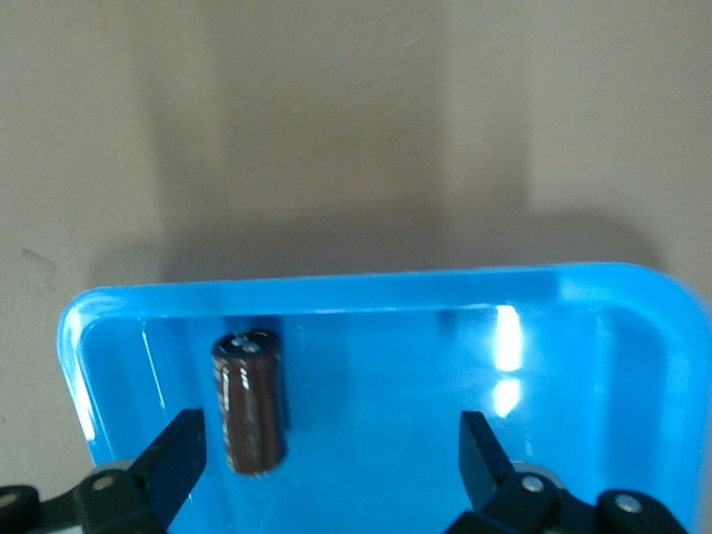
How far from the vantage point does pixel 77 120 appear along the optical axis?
190mm

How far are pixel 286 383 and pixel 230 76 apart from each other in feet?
0.453

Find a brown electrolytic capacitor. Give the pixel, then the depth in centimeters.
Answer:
(250,399), 18.4 centimeters

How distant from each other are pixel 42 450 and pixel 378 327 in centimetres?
23.1

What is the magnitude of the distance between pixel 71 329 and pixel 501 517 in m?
0.184

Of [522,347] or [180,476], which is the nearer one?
[180,476]

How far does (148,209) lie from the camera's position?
0.646 feet

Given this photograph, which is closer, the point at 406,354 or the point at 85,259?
the point at 406,354

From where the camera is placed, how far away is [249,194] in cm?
18.5

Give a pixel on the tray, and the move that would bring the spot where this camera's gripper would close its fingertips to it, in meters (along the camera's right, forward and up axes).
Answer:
(445, 389), offset (0.049, 0.028, 0.010)

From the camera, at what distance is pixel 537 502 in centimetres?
9.8

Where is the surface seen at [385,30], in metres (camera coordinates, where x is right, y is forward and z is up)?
(0.009, 0.156, 0.088)

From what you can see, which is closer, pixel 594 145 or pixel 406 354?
pixel 594 145

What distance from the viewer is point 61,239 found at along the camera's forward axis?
211mm

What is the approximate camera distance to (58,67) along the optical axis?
184mm

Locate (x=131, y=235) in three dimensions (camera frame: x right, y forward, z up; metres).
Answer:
(-0.108, 0.203, 0.017)

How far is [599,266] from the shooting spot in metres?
0.133

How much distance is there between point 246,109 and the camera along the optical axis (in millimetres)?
175

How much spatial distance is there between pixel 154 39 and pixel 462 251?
0.497 feet
